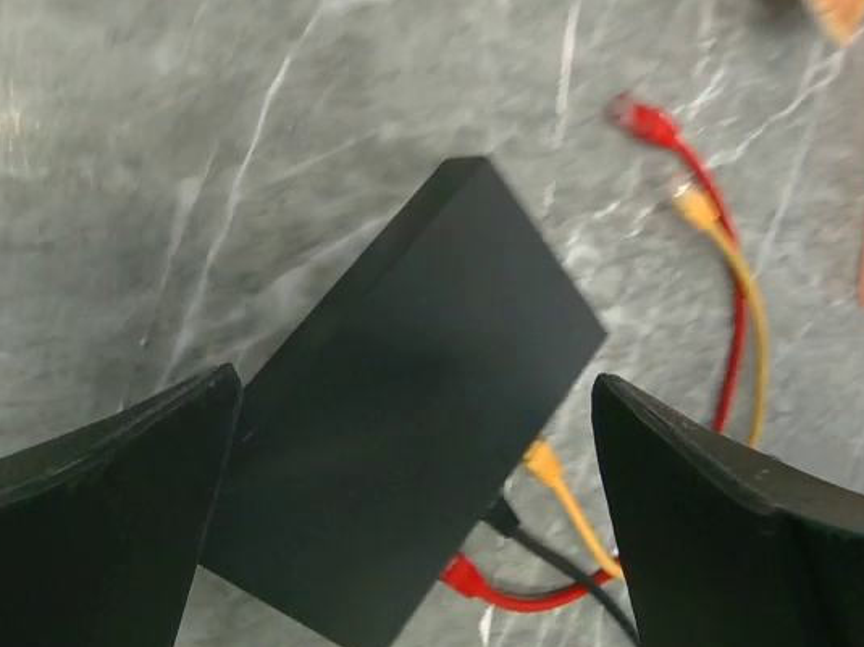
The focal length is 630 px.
- Within 2 inches, is the end effector aimed at the red plug at (645, 121)?
= nope
- What distance along the pointing axis separates the jaws from the red plug at (645, 121)? Use inches. Number only.
= 6.5
